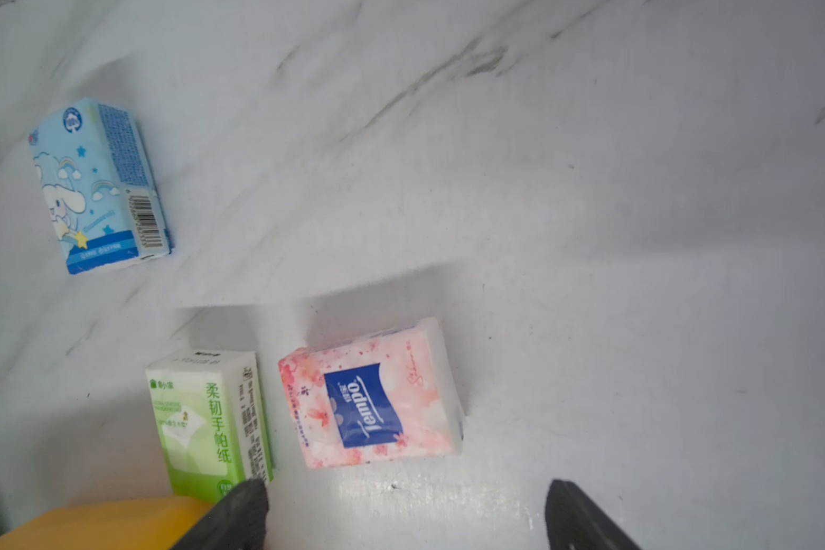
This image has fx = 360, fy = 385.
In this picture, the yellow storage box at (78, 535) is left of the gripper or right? left
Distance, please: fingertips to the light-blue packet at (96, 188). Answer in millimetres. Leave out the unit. 201
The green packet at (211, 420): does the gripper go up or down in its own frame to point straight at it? down
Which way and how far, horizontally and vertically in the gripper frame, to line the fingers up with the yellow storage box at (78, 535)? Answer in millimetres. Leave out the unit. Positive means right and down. [-188, 114]
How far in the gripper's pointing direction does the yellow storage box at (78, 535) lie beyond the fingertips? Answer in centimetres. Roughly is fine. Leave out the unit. 6
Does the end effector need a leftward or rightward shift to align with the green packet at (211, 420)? left
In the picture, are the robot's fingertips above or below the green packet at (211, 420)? below
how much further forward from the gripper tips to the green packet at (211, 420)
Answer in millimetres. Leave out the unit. 72
